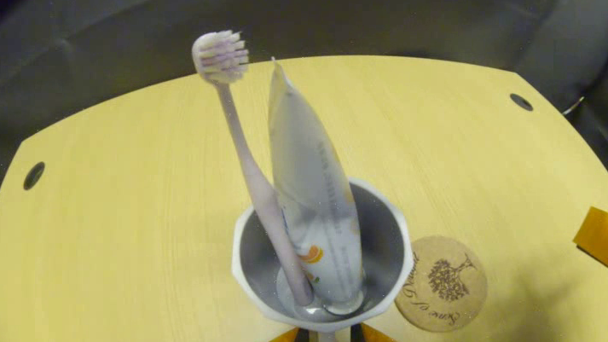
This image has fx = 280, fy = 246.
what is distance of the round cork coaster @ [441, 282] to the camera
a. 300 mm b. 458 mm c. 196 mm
c
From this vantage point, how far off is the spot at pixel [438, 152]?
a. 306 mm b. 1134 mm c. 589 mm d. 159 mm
a
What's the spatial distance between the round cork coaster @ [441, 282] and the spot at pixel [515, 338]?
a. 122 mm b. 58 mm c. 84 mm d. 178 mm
a
